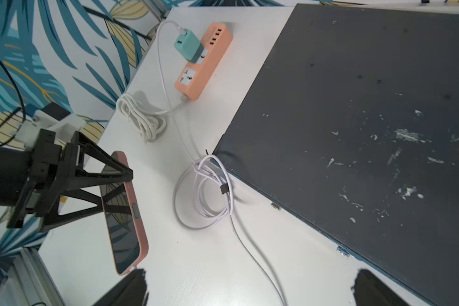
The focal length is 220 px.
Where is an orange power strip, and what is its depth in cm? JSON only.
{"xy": [204, 62], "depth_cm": 43.8}
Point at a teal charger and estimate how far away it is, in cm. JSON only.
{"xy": [188, 47], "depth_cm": 41.9}
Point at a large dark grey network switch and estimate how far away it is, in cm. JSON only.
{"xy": [412, 118], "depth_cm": 24.0}
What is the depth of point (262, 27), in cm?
44.2
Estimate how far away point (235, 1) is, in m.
0.50
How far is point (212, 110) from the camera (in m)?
0.43
